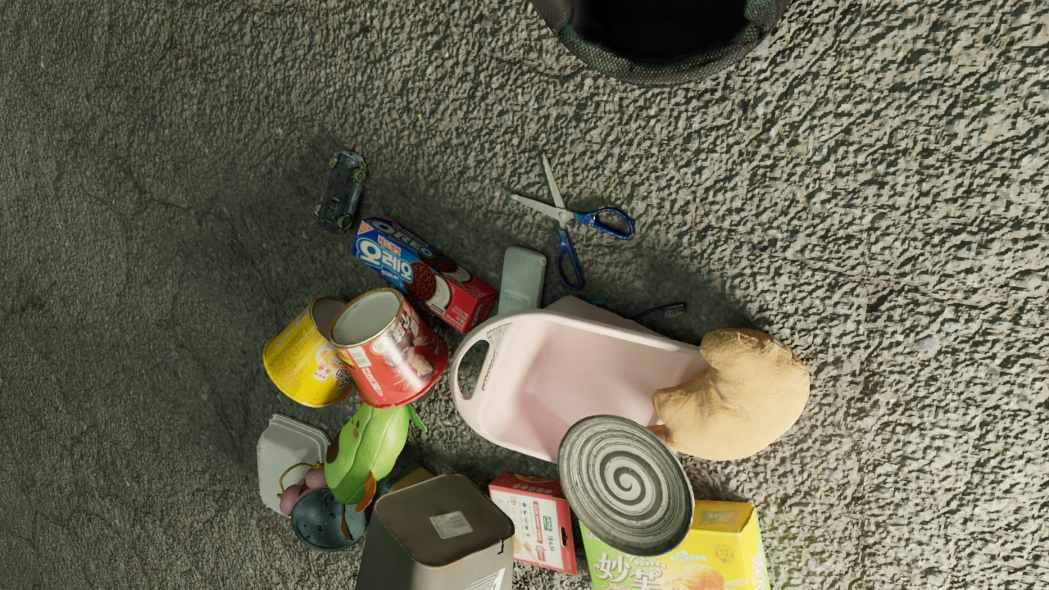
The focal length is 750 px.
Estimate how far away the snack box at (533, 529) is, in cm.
102.4
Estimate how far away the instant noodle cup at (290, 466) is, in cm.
126.3
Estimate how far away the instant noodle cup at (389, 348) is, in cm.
99.3
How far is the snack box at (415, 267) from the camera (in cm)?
100.4
